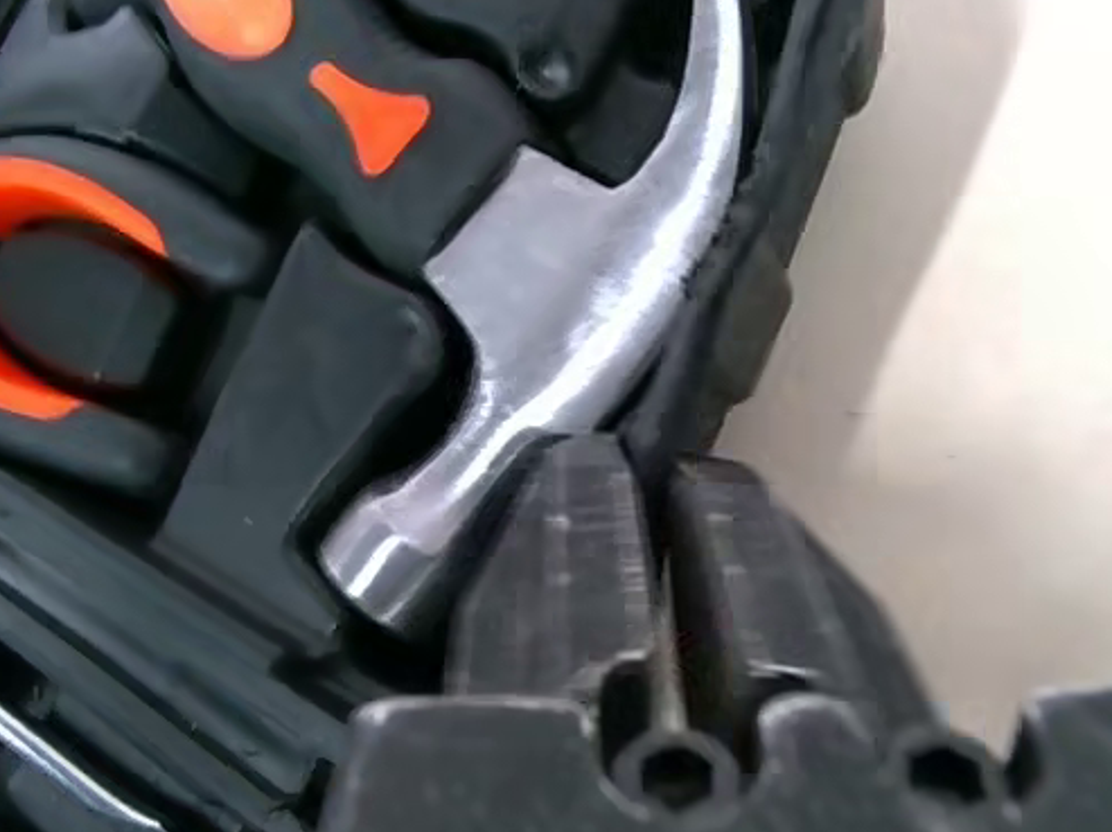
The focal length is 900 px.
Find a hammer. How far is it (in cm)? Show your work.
Location: (589, 291)
Edge pixels: (332, 582), (743, 45)
Size in pixels = √((743 - 332)² + (582 - 45)²) = 676 px
True size ≈ 8.1 cm
Distance from the camera = focal length · true size / size in pixels = 900 · 8.1 / 676 = 10.8 cm
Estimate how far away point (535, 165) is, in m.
0.123
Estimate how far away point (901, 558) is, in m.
0.116
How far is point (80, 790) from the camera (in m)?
0.125
